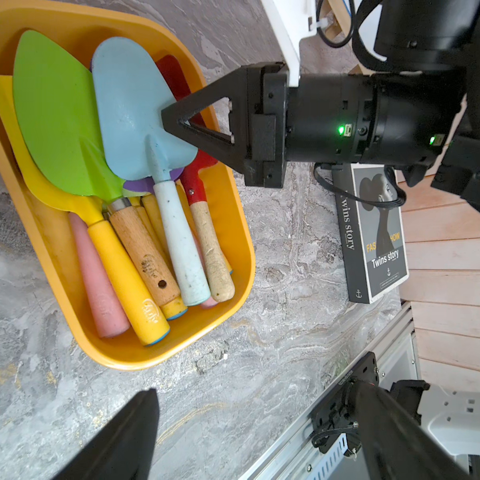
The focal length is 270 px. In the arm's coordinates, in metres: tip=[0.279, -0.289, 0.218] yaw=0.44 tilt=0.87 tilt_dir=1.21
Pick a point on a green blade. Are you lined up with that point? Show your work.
Green blade: pixel (55, 104)
Going straight down, the gripper lands at: (130, 328)
Gap right in the picture ≈ -0.056 m
Gap up in the picture ≈ 0.147 m
Picture right, in the arm's axes = (cos(yaw), sin(yaw)) = (cos(0.44), sin(0.44)) = (0.905, 0.426)
Picture up, in the arm's axes = (-sin(yaw), cos(yaw)) = (-0.426, 0.905)
Move = gap right × picture right + gap up × picture up = -0.056 × (0.905, 0.426) + 0.147 × (-0.426, 0.905) = (-0.113, 0.109) m
Goal = tip + move = (0.279, -0.289) + (-0.113, 0.109) = (0.166, -0.180) m
Distance to move = √((-0.113)² + 0.109²) = 0.157 m
Lined up (within 0.02 m)? 0.157 ≥ 0.02, so no
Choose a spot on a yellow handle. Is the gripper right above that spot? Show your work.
Yellow handle: pixel (143, 312)
Going straight down, the gripper lands at: (130, 328)
Gap right in the picture ≈ 0.008 m
Gap up in the picture ≈ 0.012 m
Picture right, in the arm's axes = (cos(yaw), sin(yaw)) = (cos(0.44), sin(0.44)) = (0.905, 0.426)
Picture up, in the arm's axes = (-sin(yaw), cos(yaw)) = (-0.426, 0.905)
Move = gap right × picture right + gap up × picture up = 0.008 × (0.905, 0.426) + 0.012 × (-0.426, 0.905) = (0.002, 0.014) m
Goal = tip + move = (0.279, -0.289) + (0.002, 0.014) = (0.281, -0.275) m
Distance to move = √(0.002² + 0.014²) = 0.014 m
Lined up (within 0.02 m)? 0.014 < 0.02, so yes
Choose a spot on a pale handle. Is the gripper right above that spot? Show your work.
Pale handle: pixel (189, 271)
Going straight down, the gripper lands at: (130, 328)
Gap right in the picture ≈ 0.041 m
Gap up in the picture ≈ 0.043 m
Picture right, in the arm's axes = (cos(yaw), sin(yaw)) = (cos(0.44), sin(0.44)) = (0.905, 0.426)
Picture up, in the arm's axes = (-sin(yaw), cos(yaw)) = (-0.426, 0.905)
Move = gap right × picture right + gap up × picture up = 0.041 × (0.905, 0.426) + 0.043 × (-0.426, 0.905) = (0.019, 0.056) m
Goal = tip + move = (0.279, -0.289) + (0.019, 0.056) = (0.298, -0.233) m
Distance to move = √(0.019² + 0.056²) = 0.059 m
Lined up (within 0.02 m)? 0.059 ≥ 0.02, so no
